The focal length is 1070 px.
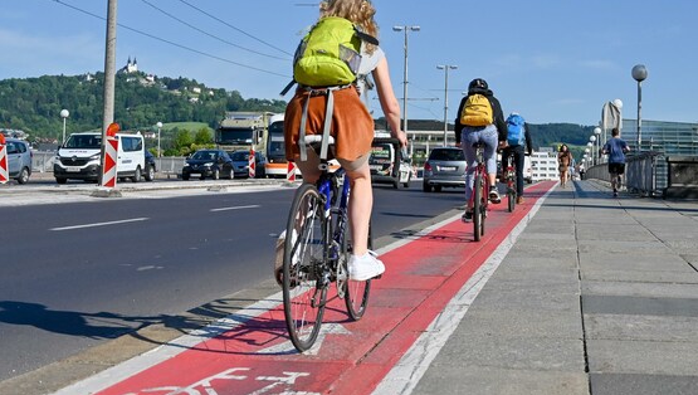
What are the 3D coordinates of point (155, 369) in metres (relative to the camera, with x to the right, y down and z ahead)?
(-0.87, 0.77, 4.77)

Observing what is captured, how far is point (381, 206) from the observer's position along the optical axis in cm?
2167

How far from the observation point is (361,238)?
218 inches

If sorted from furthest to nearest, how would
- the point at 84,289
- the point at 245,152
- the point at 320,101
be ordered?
the point at 245,152 → the point at 84,289 → the point at 320,101

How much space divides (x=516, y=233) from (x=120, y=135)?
30650mm

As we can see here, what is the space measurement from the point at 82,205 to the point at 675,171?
13.1 meters

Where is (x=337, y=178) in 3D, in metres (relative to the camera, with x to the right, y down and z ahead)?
(-0.06, -0.10, 5.46)

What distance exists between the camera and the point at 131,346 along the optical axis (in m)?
5.32

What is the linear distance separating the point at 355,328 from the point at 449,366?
44.3 inches

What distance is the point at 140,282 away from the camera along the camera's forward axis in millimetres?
8404

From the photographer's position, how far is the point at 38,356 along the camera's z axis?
5.37m

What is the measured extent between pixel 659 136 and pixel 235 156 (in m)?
24.3

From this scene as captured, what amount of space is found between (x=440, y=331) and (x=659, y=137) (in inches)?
1194

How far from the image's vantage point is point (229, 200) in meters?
23.6

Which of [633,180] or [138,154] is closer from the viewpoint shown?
[633,180]

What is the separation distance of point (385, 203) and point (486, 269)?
595 inches

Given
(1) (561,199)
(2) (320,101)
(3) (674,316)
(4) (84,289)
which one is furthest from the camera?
(1) (561,199)

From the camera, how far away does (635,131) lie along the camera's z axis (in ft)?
117

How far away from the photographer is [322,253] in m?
5.26

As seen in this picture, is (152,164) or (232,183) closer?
(232,183)

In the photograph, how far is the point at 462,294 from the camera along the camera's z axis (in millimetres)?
7182

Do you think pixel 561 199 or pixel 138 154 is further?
pixel 138 154

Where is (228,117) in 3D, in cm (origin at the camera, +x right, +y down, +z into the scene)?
(-683, -452, 6017)
